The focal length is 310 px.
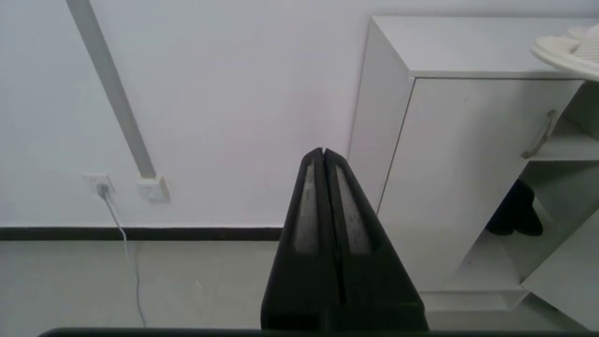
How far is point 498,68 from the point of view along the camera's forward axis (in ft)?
1.30

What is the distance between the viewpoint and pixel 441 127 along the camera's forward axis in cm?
44.2

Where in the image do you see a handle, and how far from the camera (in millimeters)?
(544,137), 462 millimeters

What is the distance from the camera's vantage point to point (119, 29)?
0.60 metres

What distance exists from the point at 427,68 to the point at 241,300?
2.653 feet

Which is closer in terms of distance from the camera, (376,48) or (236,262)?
(376,48)

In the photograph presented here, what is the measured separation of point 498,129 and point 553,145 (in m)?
0.24

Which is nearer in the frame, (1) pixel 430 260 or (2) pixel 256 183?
(1) pixel 430 260

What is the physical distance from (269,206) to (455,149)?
602 millimetres

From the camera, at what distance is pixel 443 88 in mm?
400

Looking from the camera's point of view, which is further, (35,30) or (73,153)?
(73,153)

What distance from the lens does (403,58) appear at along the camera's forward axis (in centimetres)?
41.4

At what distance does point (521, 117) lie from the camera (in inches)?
17.46

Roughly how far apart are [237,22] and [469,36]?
1.355 ft

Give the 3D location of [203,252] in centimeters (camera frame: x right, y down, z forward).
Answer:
(-31.2, 26.3, 101.7)

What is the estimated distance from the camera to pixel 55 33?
60.4 cm

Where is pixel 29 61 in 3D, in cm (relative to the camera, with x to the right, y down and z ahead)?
(-55.9, -23.1, 64.1)

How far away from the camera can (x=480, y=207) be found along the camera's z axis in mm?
584
